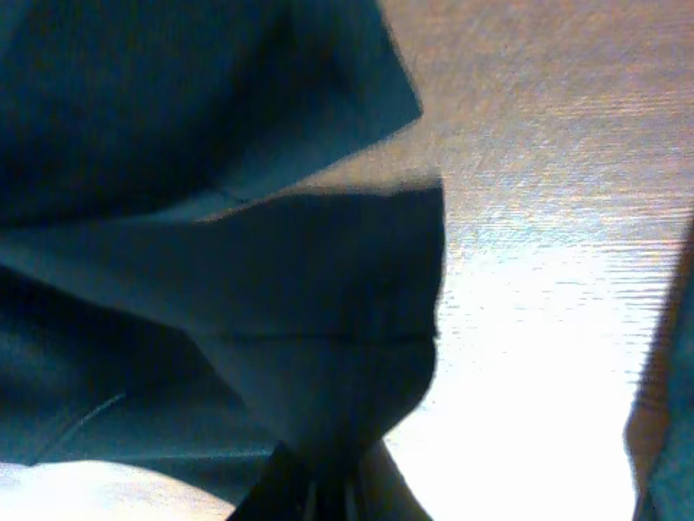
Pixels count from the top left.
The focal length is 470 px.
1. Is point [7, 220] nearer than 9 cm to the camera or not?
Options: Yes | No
No
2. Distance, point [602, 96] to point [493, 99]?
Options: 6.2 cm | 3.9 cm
3.9 cm
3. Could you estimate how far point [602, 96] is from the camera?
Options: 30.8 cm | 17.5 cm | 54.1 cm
17.5 cm
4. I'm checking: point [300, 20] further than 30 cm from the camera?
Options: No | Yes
No
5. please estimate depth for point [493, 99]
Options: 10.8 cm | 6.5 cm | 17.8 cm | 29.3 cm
17.8 cm
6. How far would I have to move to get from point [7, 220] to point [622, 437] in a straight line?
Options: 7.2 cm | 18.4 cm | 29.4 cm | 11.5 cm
29.4 cm
